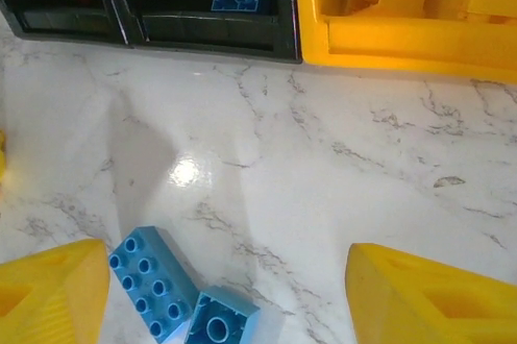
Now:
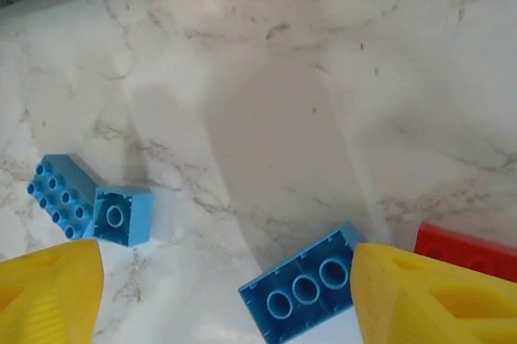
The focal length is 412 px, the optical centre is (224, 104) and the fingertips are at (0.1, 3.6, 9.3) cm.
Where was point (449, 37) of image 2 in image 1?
out of view
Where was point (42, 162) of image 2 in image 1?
[132, 234]
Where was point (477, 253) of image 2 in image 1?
out of view
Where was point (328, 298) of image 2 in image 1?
out of view
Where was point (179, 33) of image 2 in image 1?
[325, 143]
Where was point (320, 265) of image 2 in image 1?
out of view
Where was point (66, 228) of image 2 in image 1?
[150, 322]
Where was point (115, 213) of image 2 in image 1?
[218, 326]
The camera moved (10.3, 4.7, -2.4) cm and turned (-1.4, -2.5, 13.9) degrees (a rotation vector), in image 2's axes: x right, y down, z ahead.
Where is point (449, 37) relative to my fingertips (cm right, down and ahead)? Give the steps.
Same point in image 1: out of view, so can't triangulate
Depth by eye ≈ 19.0 cm
Right of the camera ≈ 10.5 cm
Down from the camera ≈ -3.2 cm
Offset = (right, down, depth) - fingertips = (10.5, -3.2, 19.0) - (0.1, 3.6, 9.3) = (10.4, -6.8, 9.7) cm
Is that point where the fingertips would close? no
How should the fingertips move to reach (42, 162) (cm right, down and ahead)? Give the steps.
Same point in image 1: (132, 234)
Lens distortion: small
With the camera's turn undone = (132, 234) rotated by (1.4, 2.5, -13.9) degrees = (183, 238)
Disparity in x = 183 - 42 = 141 px
Pixels from centre = 183 - 224 = -41 px
Depth = (focal length · move right - pixels from centre · move ahead) / disparity = (412 · 10.3 - (-41) · (-2.4)) / 141 = (4243.6 - 98.4) / 141 = 4145.2 / 141 = 29.4 cm
Right of the camera = (x - centre x) · depth / focal length = (42 - 224) · 29.4 / 412 = -13.0 cm
Down from the camera = (y - centre y) · depth / focal length = (162 - 104) · 29.4 / 412 = 4.1 cm
Offset = (right, down, depth) - fingertips = (-13.0, 4.1, 29.4) - (0.1, 3.6, 9.3) = (-13.1, 0.5, 20.1) cm
Is that point where the fingertips would close? no
